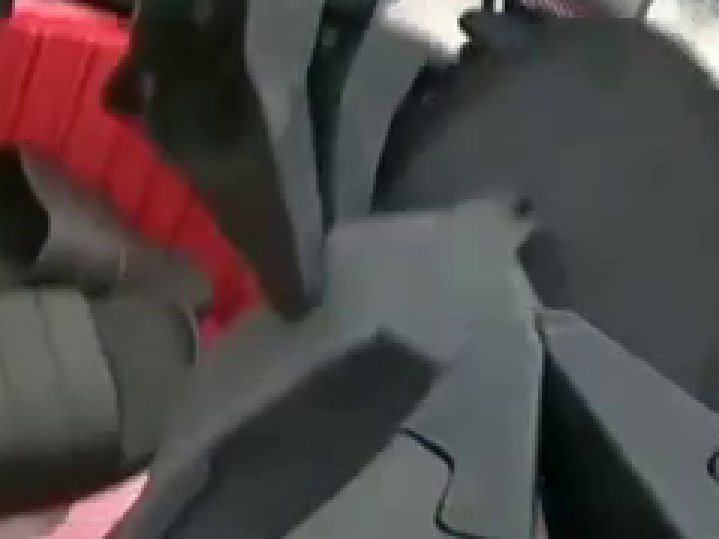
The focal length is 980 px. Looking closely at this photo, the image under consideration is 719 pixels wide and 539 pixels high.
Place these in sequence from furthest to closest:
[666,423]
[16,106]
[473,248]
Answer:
[16,106] → [473,248] → [666,423]

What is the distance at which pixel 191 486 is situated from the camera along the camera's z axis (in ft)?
0.72

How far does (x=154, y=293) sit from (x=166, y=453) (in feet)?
1.11

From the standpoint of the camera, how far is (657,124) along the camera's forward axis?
9.64 inches

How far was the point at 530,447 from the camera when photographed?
7.3cm

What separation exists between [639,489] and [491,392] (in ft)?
0.06

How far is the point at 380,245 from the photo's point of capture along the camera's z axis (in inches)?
8.51

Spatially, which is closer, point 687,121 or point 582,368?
point 582,368

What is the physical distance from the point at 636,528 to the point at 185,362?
47.0 centimetres

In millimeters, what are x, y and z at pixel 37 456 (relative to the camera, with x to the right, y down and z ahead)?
(-143, 82, 457)

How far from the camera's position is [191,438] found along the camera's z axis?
0.718ft

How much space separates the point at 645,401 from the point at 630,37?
0.628ft

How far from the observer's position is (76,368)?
0.48 meters

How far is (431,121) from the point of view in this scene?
270 millimetres

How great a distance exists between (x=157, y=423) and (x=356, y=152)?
29.9 centimetres

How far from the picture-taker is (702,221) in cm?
24.0

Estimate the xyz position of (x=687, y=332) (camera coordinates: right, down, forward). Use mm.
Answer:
(83, 16, 242)

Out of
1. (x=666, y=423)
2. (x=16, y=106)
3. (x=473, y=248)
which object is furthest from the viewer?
(x=16, y=106)

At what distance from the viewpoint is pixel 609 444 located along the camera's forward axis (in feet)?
0.24

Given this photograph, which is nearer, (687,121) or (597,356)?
(597,356)

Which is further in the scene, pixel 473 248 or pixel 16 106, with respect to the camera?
pixel 16 106

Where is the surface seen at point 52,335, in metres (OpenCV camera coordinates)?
(-0.148, 0.031, 0.489)

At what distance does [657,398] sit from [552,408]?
0.42 inches
